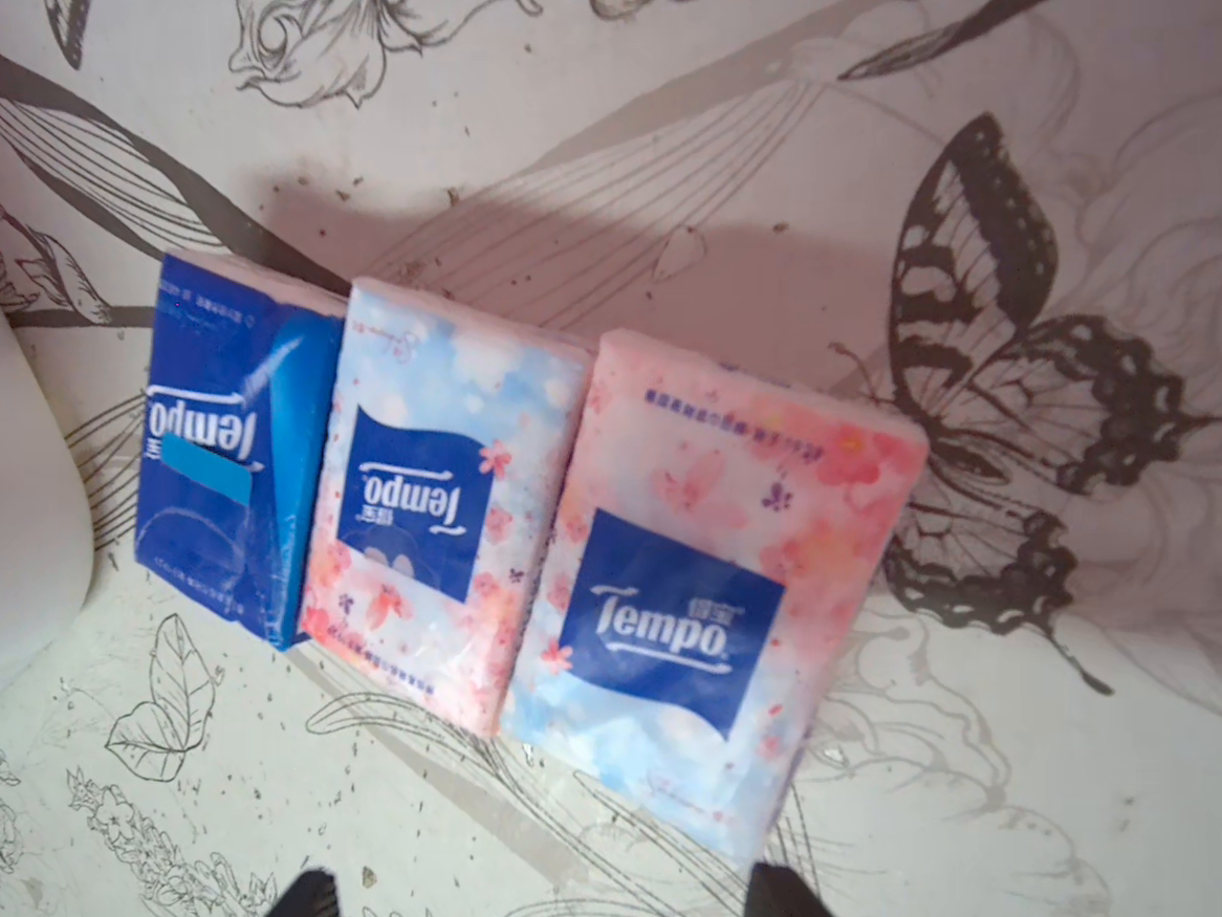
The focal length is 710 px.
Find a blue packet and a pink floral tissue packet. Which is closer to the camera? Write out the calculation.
Blue packet: pixel (249, 331), depth ~ 14.8 cm
Pink floral tissue packet: pixel (739, 484), depth ~ 11.0 cm
Comparison: 11.0 < 14.8
Answer: pink floral tissue packet
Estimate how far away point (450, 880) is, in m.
0.187
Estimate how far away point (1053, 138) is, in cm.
11.0
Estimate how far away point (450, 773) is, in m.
0.182
